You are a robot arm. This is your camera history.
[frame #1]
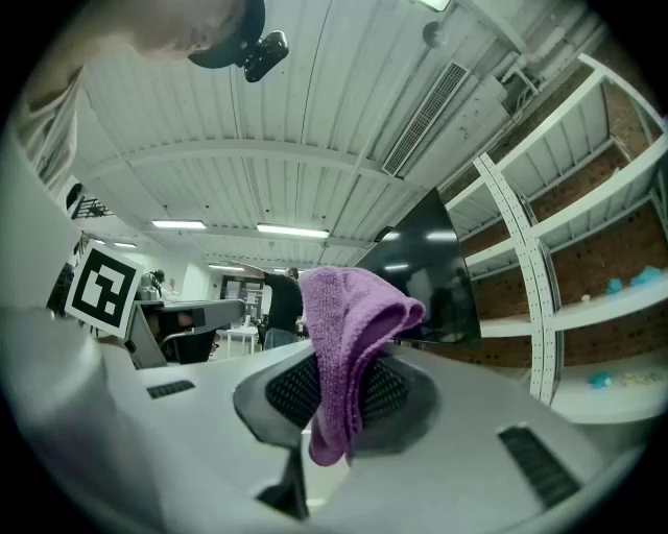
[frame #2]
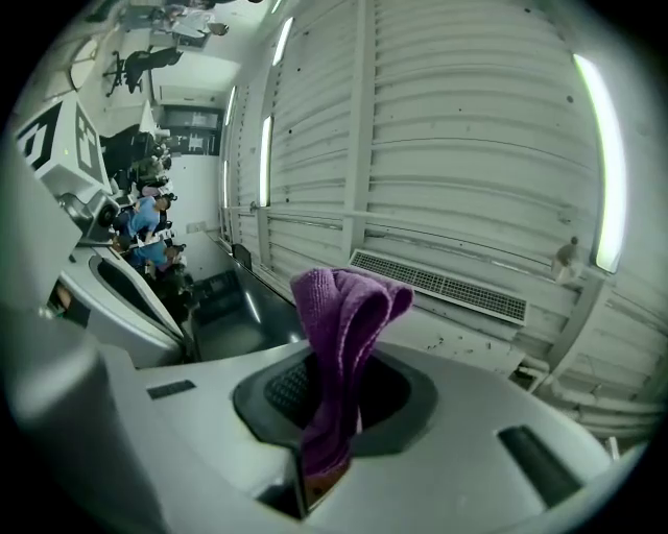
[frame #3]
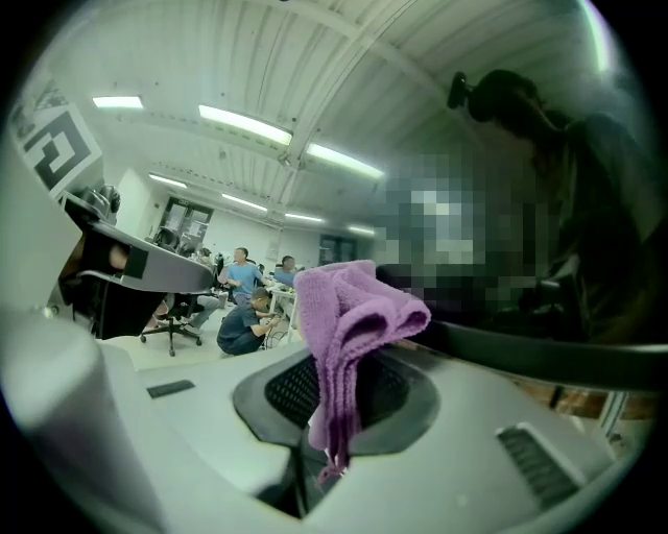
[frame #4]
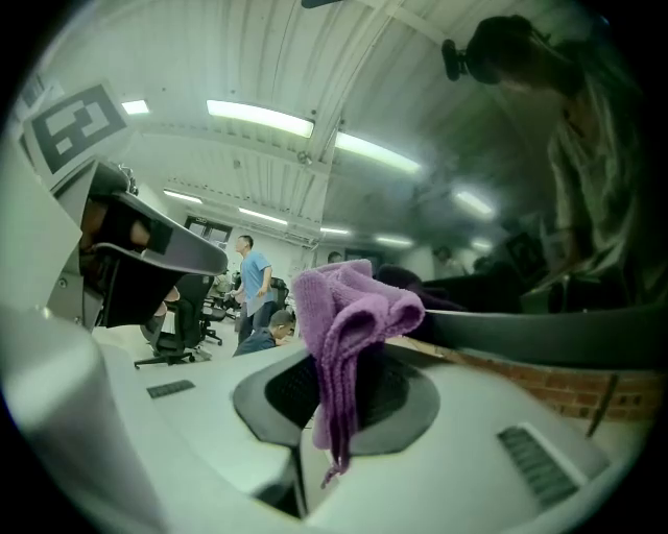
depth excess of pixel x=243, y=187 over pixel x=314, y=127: 163 cm.
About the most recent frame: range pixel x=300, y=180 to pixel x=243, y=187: 138 cm.
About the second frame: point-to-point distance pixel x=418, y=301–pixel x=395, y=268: 28 cm.
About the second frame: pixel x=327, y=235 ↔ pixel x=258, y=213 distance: 153 cm.
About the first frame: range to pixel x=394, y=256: 96 cm.
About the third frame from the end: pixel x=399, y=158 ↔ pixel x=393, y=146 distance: 12 cm.
